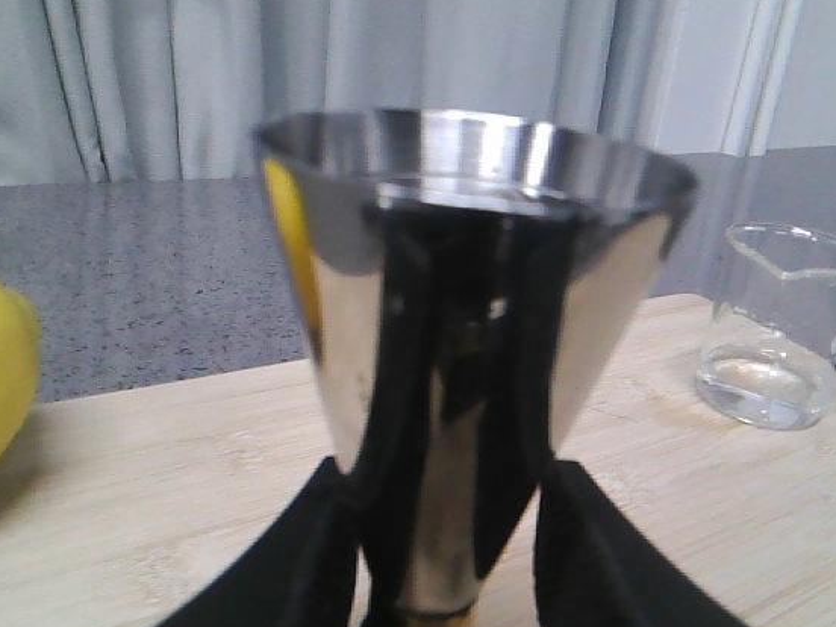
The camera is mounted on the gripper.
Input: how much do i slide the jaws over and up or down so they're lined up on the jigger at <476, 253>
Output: 2 mm right, 54 mm up
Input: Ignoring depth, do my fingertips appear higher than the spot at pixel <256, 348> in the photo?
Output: No
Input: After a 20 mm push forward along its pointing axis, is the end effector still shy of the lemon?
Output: Yes
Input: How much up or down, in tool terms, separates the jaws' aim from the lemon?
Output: 6 mm up
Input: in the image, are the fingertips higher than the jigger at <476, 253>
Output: No
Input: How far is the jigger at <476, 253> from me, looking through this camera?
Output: 61 mm
